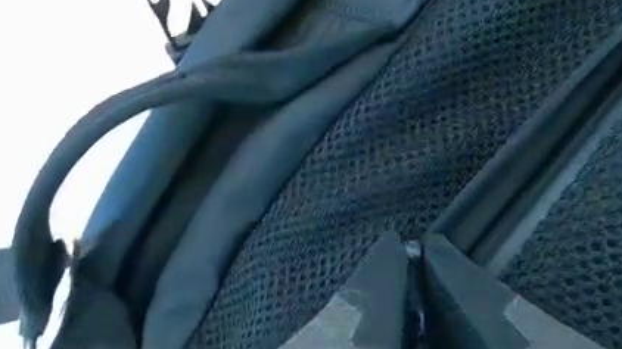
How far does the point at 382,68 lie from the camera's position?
0.460ft

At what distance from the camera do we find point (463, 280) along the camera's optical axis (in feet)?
0.255

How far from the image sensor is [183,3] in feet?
0.639

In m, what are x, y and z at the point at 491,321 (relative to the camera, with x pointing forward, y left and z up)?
(0.064, -0.025, -0.021)

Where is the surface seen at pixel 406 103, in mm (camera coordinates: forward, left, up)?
(133, -27, 20)

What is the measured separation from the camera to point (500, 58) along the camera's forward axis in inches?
4.93

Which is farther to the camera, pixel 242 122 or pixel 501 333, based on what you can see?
pixel 242 122

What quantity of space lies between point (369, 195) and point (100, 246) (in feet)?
0.322

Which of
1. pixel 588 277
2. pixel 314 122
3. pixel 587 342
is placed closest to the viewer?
pixel 587 342

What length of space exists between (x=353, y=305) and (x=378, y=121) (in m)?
0.075

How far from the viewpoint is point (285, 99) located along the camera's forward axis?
153mm

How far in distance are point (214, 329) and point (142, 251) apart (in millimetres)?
44

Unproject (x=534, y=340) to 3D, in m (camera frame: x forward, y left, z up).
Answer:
(0.058, -0.029, -0.021)

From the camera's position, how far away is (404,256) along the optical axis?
9.0 cm

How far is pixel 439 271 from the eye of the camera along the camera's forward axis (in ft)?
0.271

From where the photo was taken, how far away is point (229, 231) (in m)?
0.153

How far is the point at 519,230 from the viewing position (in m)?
0.112

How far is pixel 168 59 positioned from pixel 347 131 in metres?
0.094

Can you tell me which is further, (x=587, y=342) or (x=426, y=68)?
(x=426, y=68)

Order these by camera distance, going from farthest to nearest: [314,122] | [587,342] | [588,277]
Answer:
[314,122] → [588,277] → [587,342]

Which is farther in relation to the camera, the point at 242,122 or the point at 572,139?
the point at 242,122

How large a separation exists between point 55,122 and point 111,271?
0.079 metres

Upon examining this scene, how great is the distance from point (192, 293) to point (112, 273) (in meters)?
0.036
